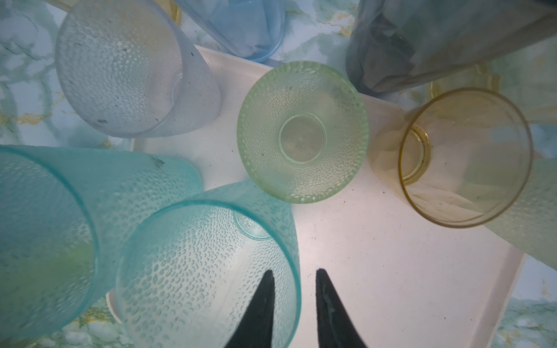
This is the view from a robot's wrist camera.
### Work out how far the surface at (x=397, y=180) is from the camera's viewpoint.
Roughly 11.3 cm

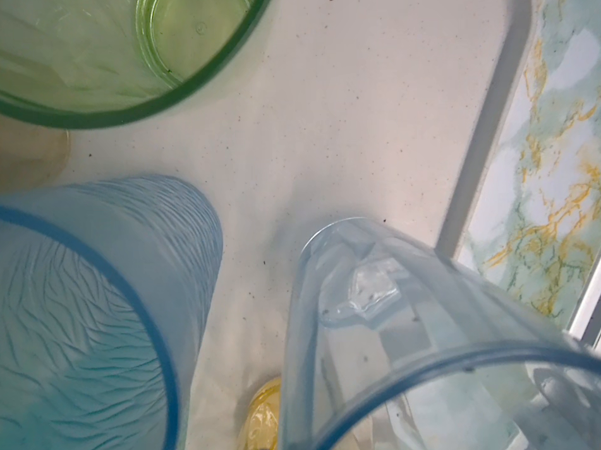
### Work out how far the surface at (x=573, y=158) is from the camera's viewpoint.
Roughly 22.9 cm

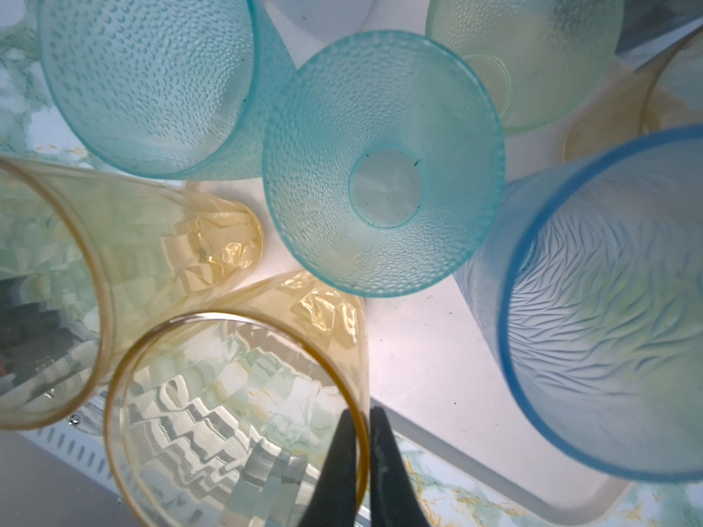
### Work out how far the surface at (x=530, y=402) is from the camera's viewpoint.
Roughly 7.7 cm

